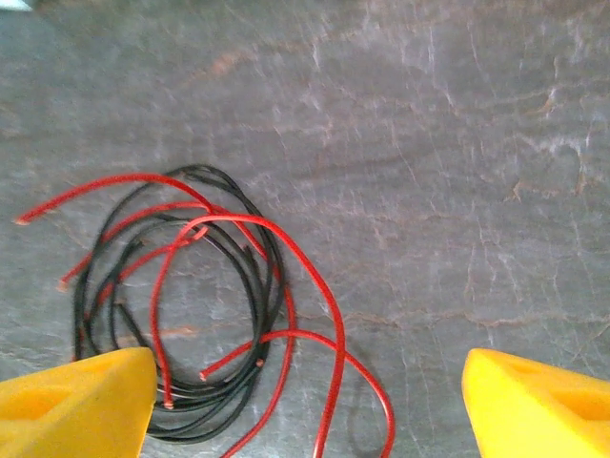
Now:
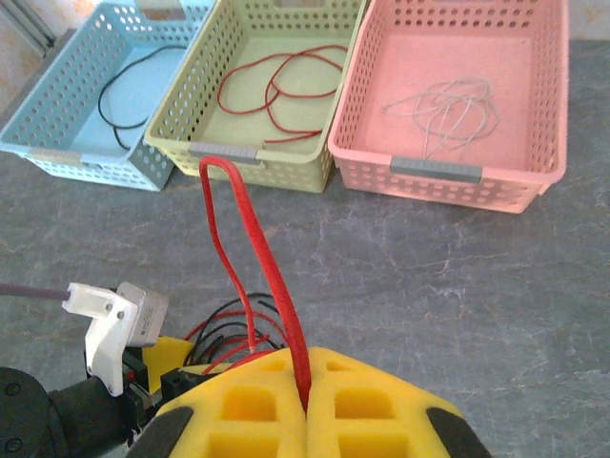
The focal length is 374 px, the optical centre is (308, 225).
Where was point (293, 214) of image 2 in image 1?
[263, 29]
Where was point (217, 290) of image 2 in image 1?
[139, 168]
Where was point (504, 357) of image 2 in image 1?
out of view
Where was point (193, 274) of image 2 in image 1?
[97, 145]
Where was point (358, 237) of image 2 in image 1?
[384, 58]
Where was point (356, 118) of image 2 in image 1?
out of view
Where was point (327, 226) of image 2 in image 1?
[326, 45]
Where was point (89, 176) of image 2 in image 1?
out of view
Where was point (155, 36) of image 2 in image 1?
out of view
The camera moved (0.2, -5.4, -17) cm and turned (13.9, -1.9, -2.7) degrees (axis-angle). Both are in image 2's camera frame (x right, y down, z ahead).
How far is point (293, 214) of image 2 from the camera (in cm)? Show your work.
Same point in image 1: (263, 29)
Lens distortion: small
Corrected for the turn = (263, 29) rotated by (-13.9, 1.9, 2.7) degrees = (285, 132)
Shift in y = 132 - 214 = -82 px
Pixels from centre = 132 - 225 = -93 px
Depth = (focal length × move down - pixels from centre × move ahead) / shift = (374 × (-5.4) - (-93) × (-17)) / (-82) = (-2019.6 - 1581) / (-82) = -3600.6 / (-82) = 43.9 cm
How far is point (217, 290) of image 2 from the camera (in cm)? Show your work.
Same point in image 1: (139, 168)
Lens distortion: small
Corrected for the turn = (139, 168) rotated by (-13.9, 1.9, 2.7) degrees = (156, 252)
Shift in x = 156 - 217 = -61 px
Pixels from centre = 156 - 308 = -152 px
Depth = (focal length × move right - pixels from centre × move ahead) / shift = (374 × 0.2 - (-152) × (-17)) / (-61) = (74.8 - 2584) / (-61) = -2509.2 / (-61) = 41.1 cm
